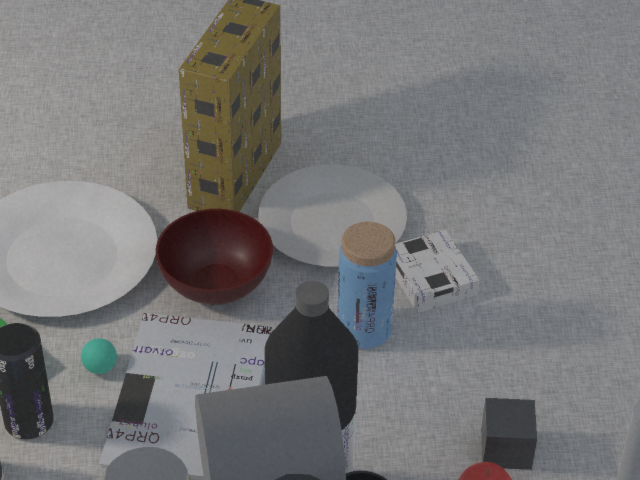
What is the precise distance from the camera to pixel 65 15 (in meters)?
2.221

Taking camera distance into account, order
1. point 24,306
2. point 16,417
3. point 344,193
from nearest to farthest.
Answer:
point 16,417 → point 24,306 → point 344,193

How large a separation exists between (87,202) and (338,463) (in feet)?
3.013

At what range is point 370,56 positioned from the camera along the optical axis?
216.2 cm

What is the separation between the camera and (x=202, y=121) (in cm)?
182.9

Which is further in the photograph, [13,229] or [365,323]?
[13,229]

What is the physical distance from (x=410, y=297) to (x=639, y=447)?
48.4cm

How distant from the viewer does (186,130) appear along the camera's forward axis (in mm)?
1849

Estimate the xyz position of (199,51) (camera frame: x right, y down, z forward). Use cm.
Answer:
(-13.9, -21.7, 181.0)

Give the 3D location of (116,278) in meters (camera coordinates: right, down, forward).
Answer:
(-0.238, 0.045, 1.841)

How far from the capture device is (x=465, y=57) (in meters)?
2.163

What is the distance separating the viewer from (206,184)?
1899 millimetres

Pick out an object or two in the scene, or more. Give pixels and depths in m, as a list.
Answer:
- bowl (214, 255): 1.874 m
- box (231, 104): 1.801 m

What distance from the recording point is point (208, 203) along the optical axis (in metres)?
1.920

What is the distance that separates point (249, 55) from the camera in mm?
1816

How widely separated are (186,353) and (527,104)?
622mm

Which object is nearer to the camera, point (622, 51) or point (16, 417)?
point (16, 417)

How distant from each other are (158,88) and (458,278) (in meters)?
0.533
